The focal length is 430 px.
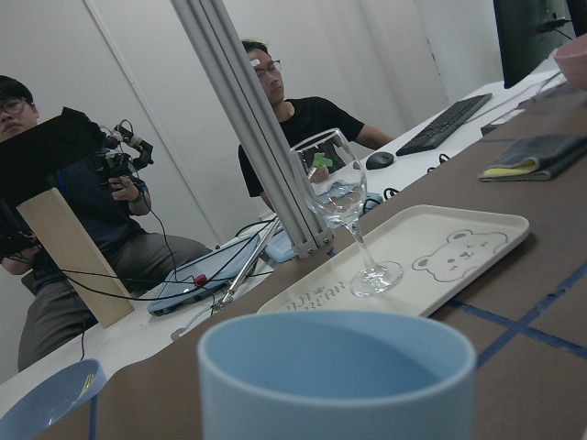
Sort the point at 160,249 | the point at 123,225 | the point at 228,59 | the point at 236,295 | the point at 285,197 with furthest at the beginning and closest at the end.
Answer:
1. the point at 123,225
2. the point at 160,249
3. the point at 236,295
4. the point at 285,197
5. the point at 228,59

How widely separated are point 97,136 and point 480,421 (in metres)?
1.125

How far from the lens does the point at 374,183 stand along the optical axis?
4.042ft

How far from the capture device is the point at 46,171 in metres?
1.077

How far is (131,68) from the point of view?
2320 mm

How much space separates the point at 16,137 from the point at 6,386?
0.648m

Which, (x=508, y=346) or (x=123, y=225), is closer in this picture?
(x=508, y=346)

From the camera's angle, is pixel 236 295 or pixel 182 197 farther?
pixel 182 197

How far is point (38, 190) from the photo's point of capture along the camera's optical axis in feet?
3.527

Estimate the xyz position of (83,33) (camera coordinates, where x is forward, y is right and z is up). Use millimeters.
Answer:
(2208, -1096, 983)

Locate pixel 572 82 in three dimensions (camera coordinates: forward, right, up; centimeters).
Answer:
(79.2, 52.1, 26.2)

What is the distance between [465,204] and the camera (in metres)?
0.620

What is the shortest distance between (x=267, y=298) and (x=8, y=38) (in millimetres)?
2230

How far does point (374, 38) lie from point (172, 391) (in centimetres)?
248.3

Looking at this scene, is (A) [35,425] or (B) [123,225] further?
(B) [123,225]

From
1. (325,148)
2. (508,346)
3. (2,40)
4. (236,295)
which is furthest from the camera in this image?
(2,40)

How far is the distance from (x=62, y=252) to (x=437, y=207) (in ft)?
3.137

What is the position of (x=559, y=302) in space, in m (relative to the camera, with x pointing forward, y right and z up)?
(0.372, 0.232, -0.070)

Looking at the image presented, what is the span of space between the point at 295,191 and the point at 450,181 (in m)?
0.267

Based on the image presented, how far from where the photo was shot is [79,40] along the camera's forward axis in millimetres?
2206

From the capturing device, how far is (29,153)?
1.053 metres

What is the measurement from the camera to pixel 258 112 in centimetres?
63.9

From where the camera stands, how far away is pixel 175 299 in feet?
3.413
